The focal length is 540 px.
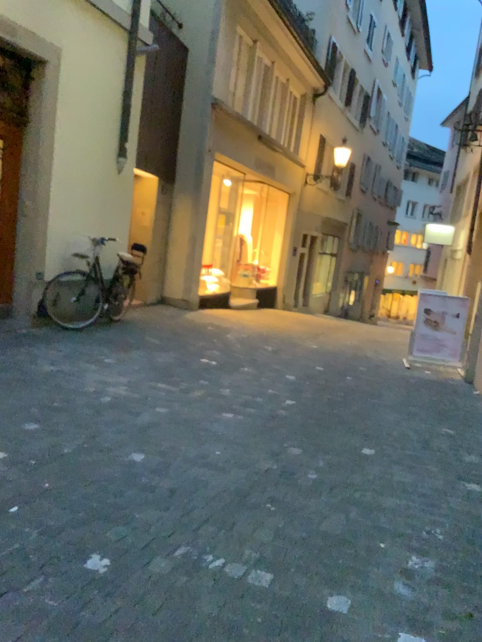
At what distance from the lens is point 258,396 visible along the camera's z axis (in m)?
4.65

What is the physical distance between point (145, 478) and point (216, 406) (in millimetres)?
1424

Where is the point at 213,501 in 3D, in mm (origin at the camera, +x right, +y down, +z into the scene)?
(-133, 936, 2689)

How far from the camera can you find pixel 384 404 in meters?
4.88

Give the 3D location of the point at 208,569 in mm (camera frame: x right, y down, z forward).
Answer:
(-126, 1014, 2139)

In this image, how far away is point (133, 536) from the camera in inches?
91.1

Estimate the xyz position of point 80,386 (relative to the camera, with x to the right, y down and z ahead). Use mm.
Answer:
(-1265, 573, 4273)

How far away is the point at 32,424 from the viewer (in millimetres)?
3412

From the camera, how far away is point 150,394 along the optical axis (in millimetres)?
4363

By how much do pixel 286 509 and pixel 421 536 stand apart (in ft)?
2.13

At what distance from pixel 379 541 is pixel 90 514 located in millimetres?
1328

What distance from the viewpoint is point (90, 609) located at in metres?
1.85

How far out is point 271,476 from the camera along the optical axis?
10.0ft

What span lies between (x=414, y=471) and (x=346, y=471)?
18.2 inches

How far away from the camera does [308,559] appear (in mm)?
2275

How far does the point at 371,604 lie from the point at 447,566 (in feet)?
1.65

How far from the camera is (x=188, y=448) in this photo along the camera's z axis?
3336 millimetres
